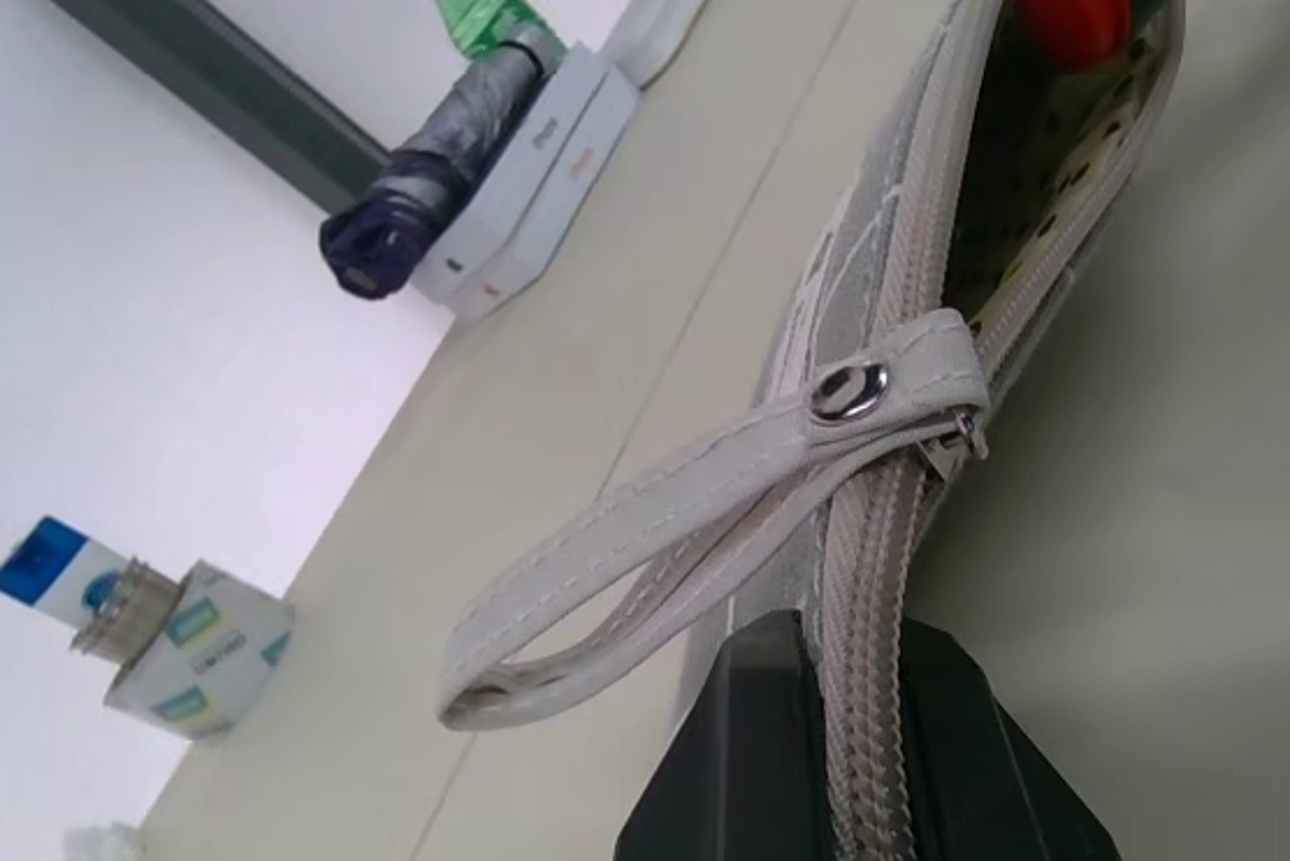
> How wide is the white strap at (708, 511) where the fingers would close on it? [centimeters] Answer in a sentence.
The span of the white strap at (708, 511) from edge to edge is 1.4 cm.
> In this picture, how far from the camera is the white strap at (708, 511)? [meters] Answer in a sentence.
The white strap at (708, 511) is at a depth of 0.084 m.
